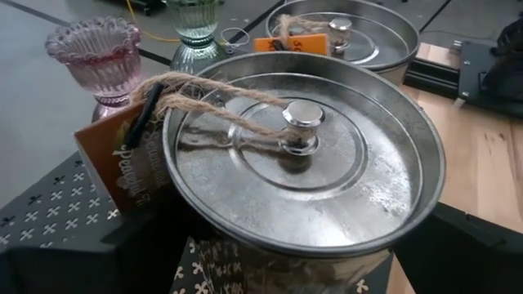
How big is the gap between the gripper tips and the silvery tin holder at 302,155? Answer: 2.7 centimeters, roughly.
